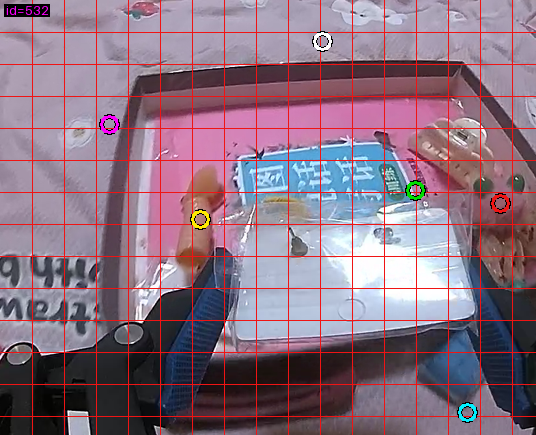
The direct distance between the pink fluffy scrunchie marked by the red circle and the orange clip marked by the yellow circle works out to one hundred eighty-three millimetres.
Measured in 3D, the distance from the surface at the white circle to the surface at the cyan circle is three hundred sixty-three millimetres.
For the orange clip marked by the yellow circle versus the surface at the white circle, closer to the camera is the orange clip marked by the yellow circle.
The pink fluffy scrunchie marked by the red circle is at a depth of two hundred eighteen millimetres.
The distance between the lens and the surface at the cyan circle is one hundred eighty-six millimetres.
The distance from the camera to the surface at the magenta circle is three hundred sixteen millimetres.
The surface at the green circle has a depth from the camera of two hundred eighty-one millimetres.
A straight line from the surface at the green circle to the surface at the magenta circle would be two hundred fifty-four millimetres long.
